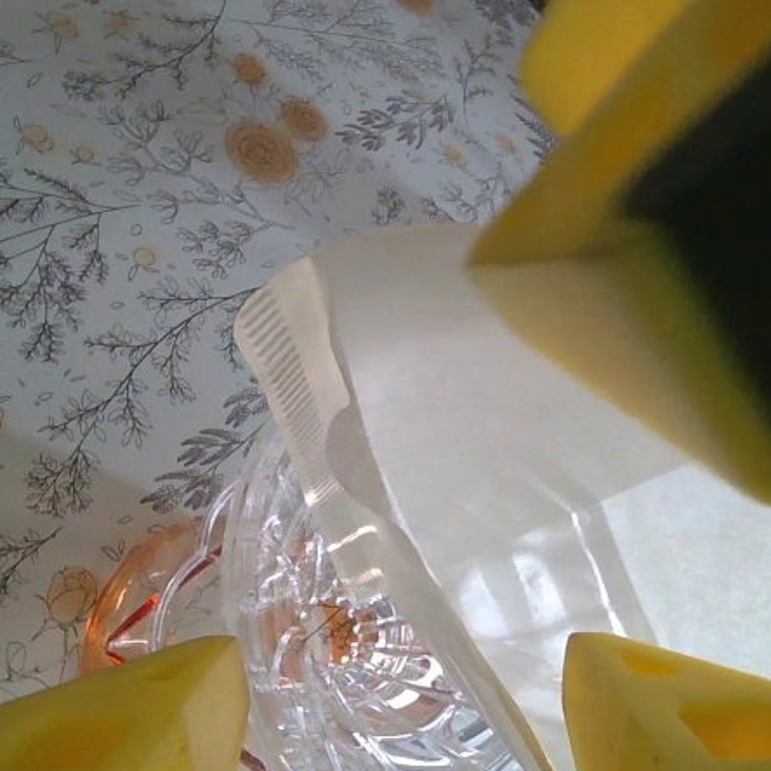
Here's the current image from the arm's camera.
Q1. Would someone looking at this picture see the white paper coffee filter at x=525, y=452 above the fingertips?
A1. Yes.

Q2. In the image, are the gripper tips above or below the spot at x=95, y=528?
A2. In the image, the gripper tips are below the spot at x=95, y=528.

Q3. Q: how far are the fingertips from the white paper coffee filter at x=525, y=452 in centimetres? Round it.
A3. Close to 6 cm.

